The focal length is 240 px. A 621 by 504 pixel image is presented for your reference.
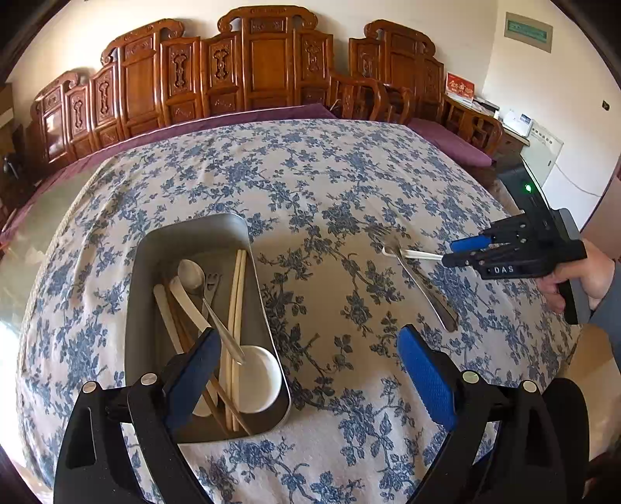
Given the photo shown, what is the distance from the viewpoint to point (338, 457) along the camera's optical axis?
0.479ft

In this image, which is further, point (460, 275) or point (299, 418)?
point (460, 275)

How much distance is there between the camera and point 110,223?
296 mm

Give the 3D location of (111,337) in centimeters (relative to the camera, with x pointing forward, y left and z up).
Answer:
(18.7, 21.9, -8.1)

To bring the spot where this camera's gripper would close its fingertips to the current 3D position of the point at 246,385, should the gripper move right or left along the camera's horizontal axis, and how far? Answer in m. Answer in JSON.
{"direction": "left", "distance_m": 0.049}

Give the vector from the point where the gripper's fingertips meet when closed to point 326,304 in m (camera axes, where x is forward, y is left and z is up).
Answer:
(0.109, -0.017, -0.007)

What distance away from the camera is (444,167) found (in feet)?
1.617

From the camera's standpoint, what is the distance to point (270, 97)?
1.020 m

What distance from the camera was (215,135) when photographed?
512mm

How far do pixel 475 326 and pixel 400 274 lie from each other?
11.6 cm

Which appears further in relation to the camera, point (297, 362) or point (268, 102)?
point (268, 102)

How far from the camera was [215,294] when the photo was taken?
23.5 centimetres

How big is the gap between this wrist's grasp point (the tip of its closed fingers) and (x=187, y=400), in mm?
77

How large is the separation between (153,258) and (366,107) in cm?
92.1

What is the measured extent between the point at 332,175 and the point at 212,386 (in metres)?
0.359

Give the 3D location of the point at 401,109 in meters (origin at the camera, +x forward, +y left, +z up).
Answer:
(0.789, -0.378, 0.644)

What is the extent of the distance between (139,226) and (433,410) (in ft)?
1.309

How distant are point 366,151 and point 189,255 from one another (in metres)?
0.429

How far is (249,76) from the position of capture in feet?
3.009

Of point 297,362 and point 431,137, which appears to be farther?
point 431,137

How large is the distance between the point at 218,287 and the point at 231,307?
0.127 feet

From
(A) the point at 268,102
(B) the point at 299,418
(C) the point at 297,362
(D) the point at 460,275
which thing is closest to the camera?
(B) the point at 299,418

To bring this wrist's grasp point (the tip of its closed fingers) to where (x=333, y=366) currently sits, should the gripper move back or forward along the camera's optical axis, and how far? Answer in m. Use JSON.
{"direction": "forward", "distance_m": 0.069}

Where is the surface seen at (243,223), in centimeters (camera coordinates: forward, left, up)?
(23.2, 6.7, 4.1)

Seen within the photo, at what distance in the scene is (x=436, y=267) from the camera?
0.282 meters

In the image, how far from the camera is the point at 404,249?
0.293 metres

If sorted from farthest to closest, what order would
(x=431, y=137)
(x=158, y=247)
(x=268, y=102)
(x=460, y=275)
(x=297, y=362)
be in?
(x=268, y=102) → (x=431, y=137) → (x=460, y=275) → (x=158, y=247) → (x=297, y=362)
